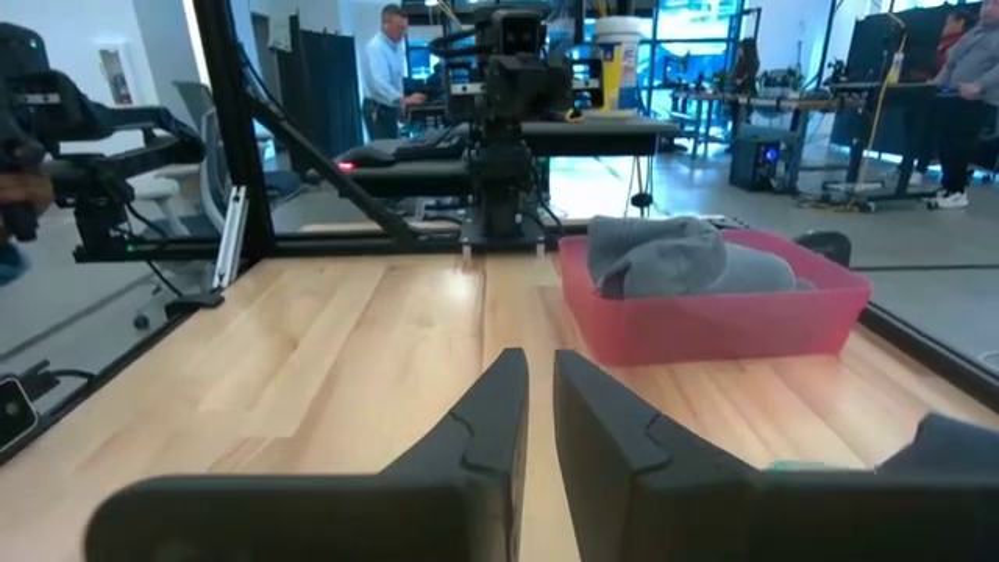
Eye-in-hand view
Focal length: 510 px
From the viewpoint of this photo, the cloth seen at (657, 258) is 42.3 cm away.
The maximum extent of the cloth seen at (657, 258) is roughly 18.1 cm.
